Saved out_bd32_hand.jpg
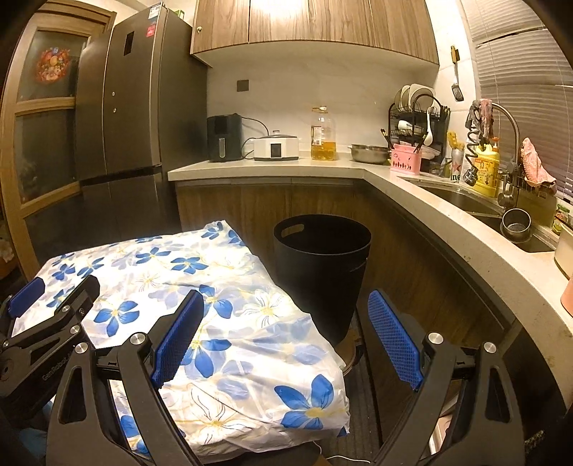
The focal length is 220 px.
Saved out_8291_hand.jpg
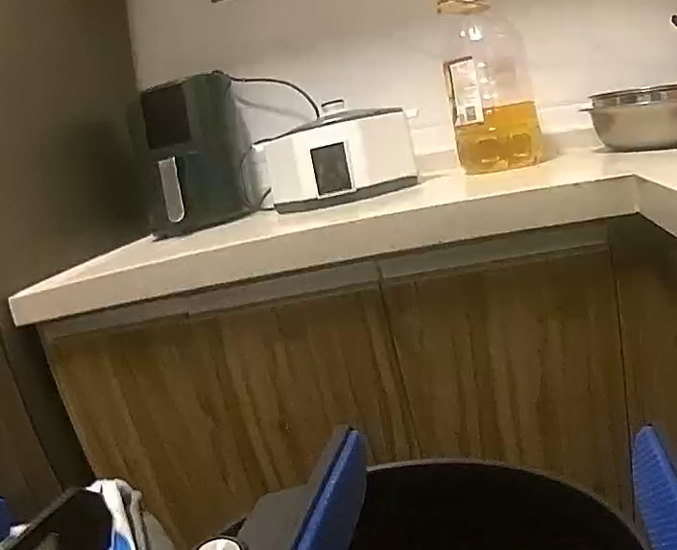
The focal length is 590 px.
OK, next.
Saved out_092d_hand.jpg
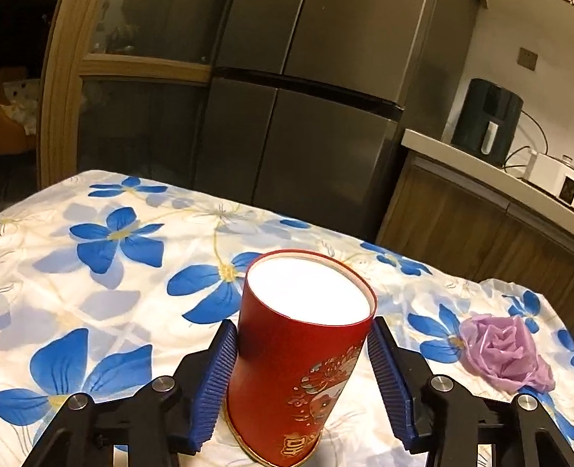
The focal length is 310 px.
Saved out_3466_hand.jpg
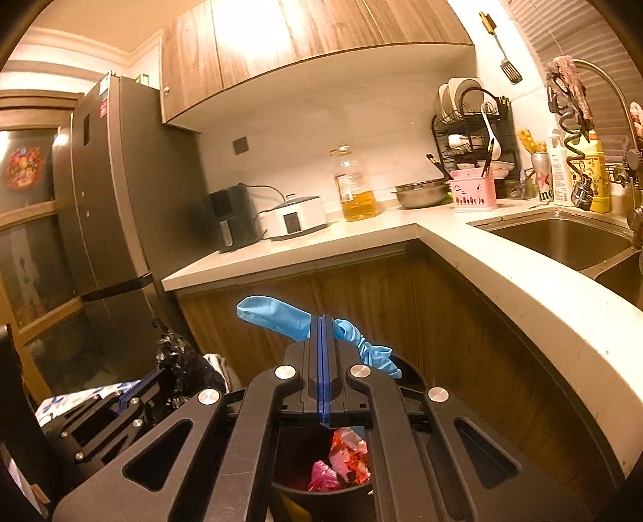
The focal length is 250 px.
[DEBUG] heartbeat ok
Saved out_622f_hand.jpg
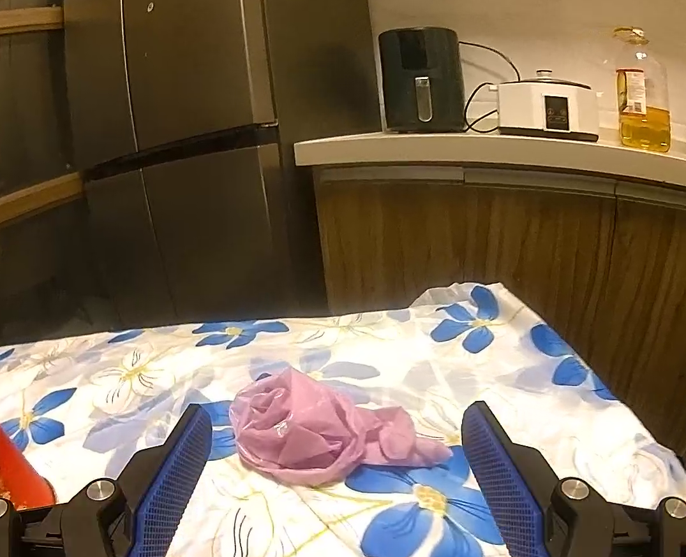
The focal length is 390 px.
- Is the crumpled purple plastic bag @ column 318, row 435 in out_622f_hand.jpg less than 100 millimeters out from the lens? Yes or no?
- No.
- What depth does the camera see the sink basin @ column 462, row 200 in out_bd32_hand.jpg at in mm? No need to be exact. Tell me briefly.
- Close to 735 millimeters.
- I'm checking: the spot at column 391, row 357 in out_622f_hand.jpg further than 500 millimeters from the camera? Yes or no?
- No.
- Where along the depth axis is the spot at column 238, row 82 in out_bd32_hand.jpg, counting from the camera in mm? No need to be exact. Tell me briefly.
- It's 1291 millimeters away.
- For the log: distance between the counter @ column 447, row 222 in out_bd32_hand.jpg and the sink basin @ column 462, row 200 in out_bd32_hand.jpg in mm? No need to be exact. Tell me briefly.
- It comes to 631 millimeters.
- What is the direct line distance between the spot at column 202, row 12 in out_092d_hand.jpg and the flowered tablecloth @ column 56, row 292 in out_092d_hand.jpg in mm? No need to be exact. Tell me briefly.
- ~1205 millimeters
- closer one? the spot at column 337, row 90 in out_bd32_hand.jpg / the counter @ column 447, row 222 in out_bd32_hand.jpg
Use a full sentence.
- The counter @ column 447, row 222 in out_bd32_hand.jpg is nearer the lens.
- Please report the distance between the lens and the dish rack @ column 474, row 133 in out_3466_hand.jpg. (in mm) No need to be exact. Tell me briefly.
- Roughly 765 millimeters.
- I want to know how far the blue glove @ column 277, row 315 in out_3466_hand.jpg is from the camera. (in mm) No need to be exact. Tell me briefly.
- 134 millimeters, roughly.
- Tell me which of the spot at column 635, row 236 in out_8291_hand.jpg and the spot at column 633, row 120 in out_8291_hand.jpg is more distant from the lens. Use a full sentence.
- The more distant is the spot at column 633, row 120 in out_8291_hand.jpg.
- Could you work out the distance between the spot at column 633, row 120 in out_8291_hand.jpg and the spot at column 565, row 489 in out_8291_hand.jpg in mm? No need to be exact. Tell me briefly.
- 877 millimeters or so.
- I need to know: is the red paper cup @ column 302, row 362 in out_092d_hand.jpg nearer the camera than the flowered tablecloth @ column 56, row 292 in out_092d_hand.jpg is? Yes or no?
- Yes.
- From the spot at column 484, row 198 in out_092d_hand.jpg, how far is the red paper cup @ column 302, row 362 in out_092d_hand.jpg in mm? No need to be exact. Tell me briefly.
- Just about 792 millimeters.
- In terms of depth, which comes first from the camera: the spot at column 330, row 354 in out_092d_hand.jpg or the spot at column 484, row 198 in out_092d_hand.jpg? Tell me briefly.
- It's the spot at column 330, row 354 in out_092d_hand.jpg.
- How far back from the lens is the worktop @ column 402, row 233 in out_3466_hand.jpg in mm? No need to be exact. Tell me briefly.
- Maybe 715 millimeters.
